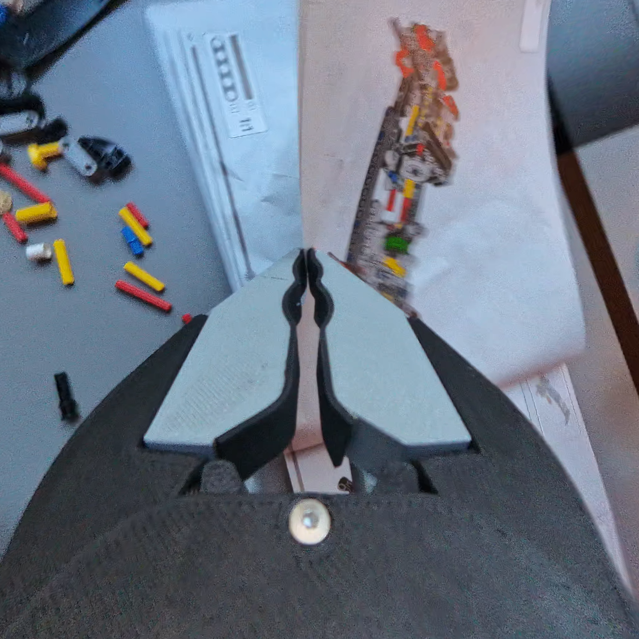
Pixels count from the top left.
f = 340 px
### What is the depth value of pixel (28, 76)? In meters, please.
0.17

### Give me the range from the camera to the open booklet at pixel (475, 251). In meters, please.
0.20

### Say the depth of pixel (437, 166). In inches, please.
7

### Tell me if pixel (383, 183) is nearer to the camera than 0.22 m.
yes

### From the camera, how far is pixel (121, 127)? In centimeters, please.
18

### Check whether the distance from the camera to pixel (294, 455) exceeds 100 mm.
yes

